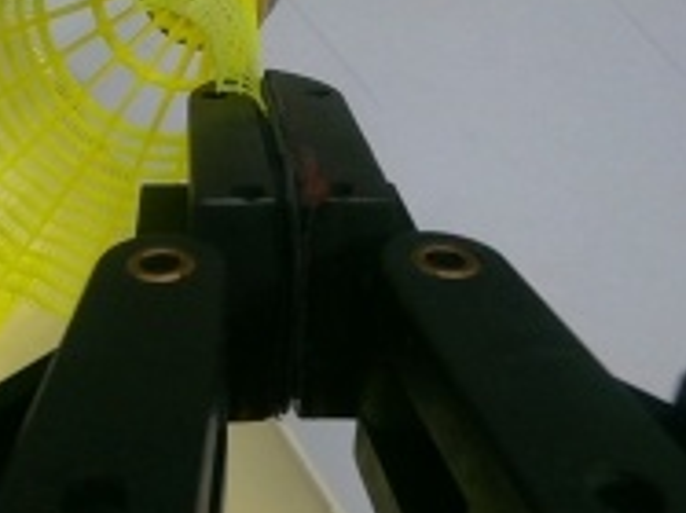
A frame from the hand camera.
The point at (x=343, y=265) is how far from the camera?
0.090 m or so.

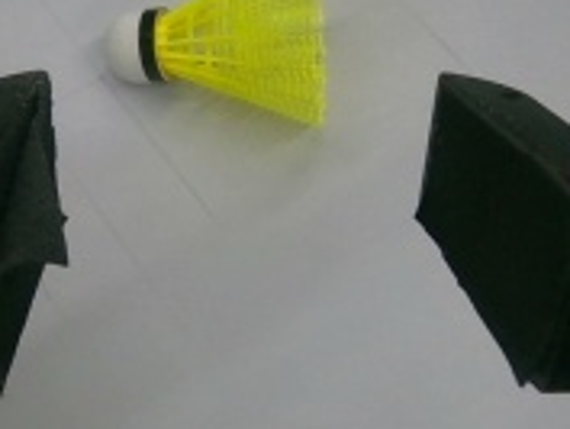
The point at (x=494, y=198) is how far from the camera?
0.095 m or so.

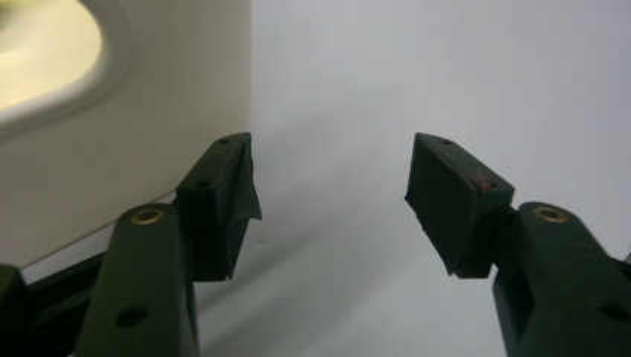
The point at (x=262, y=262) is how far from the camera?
0.142 m or so.

